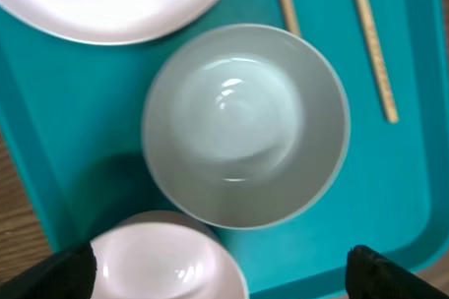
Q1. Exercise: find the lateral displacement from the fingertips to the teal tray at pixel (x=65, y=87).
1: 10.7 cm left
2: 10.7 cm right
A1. 1

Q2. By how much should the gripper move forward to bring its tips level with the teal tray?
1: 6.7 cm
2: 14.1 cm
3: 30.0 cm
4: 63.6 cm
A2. 2

